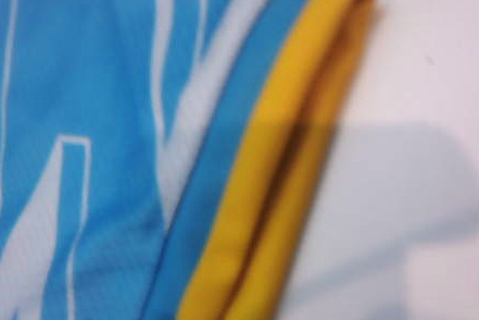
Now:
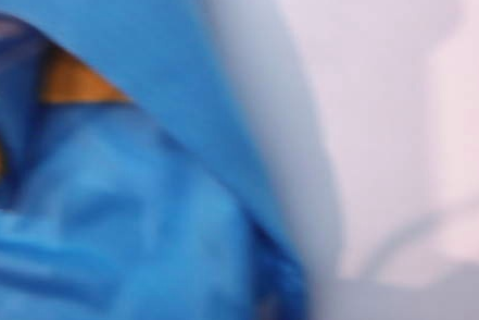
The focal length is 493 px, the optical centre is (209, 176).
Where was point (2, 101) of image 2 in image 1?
out of view
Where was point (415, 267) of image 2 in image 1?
out of view
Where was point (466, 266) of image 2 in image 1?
out of view
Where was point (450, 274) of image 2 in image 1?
out of view
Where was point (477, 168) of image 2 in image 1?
out of view
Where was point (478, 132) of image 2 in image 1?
out of view
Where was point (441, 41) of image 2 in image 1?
out of view
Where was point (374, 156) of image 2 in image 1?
out of view
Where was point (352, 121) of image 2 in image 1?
out of view
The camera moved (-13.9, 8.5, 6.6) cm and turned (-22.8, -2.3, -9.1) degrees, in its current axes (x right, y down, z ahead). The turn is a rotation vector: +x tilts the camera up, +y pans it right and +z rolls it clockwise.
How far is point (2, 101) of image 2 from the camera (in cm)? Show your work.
Same point in image 1: out of view, so can't triangulate
Depth by eye ~ 14.2 cm
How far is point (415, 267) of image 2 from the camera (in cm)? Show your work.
Same point in image 1: out of view, so can't triangulate
Depth by eye ~ 12.1 cm
